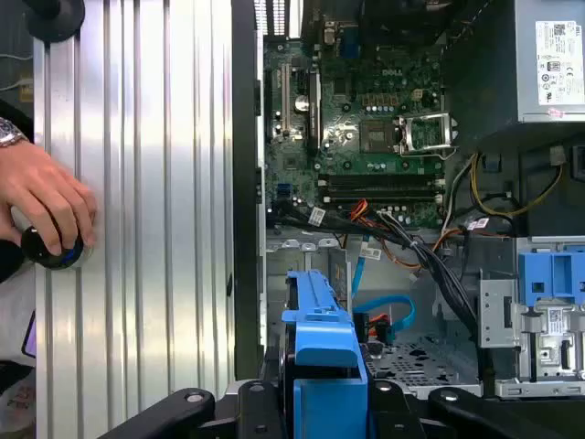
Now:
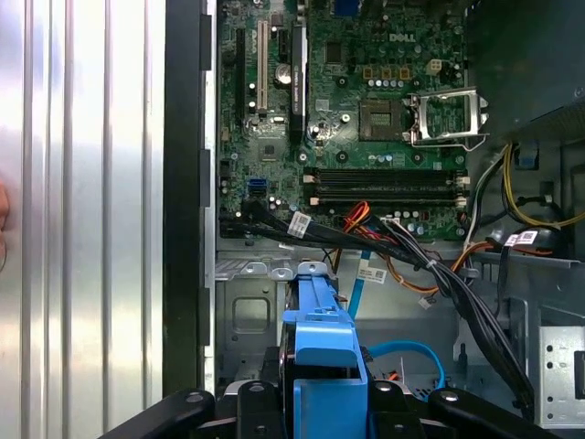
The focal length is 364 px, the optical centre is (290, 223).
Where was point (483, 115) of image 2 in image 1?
[454, 132]
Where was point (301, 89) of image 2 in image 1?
[316, 118]
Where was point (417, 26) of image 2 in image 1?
[403, 63]
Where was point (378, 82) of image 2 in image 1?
[374, 108]
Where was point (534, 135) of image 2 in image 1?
[492, 147]
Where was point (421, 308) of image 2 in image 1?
[410, 281]
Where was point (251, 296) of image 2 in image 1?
[279, 273]
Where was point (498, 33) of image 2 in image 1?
[463, 71]
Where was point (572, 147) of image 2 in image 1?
[528, 154]
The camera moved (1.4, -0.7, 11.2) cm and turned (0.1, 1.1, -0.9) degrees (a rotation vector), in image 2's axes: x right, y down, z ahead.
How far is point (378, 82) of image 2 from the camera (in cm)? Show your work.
Same point in image 1: (374, 108)
Lens distortion: small
With the camera's turn undone = (374, 108) rotated by (-0.1, -1.1, 0.9) degrees = (368, 110)
Parallax in y = 110 - 82 = 28 px
Pixels from centre = 110 - 223 = -113 px
Depth = (focal length * move down - pixels from centre * move ahead) / parallax = (364 * (-0.7) - (-113) * 11.2) / 28 = (-254.8 - (-1265.6)) / 28 = 1010.8 / 28 = 36.1 cm
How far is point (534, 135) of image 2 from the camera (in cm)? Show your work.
Same point in image 1: (492, 147)
Lens distortion: small
With the camera's turn undone = (492, 147) rotated by (-0.1, -1.1, 0.9) degrees = (484, 152)
Parallax in x = 484 - 534 = -50 px
Pixels from centre = 484 - 290 = 194 px
Depth = (focal length * move right - pixels from centre * move ahead) / parallax = (364 * 1.4 - 194 * 11.2) / (-50) = (509.6 - 2172.8) / (-50) = -1663.2 / (-50) = 33.3 cm
